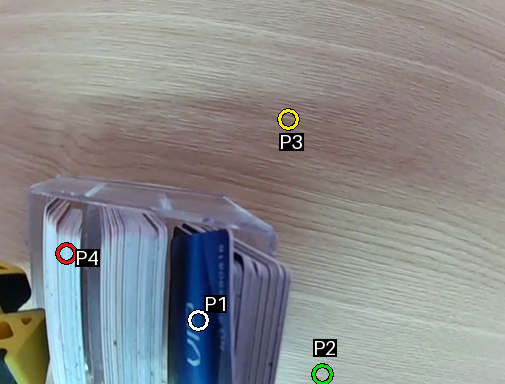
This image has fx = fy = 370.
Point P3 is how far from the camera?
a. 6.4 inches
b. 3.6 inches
a.

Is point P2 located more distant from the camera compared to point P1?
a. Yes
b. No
a.

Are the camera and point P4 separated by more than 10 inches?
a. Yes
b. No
b.

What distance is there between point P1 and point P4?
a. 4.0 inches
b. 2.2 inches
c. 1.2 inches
b.

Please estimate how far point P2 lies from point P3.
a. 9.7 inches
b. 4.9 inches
b.

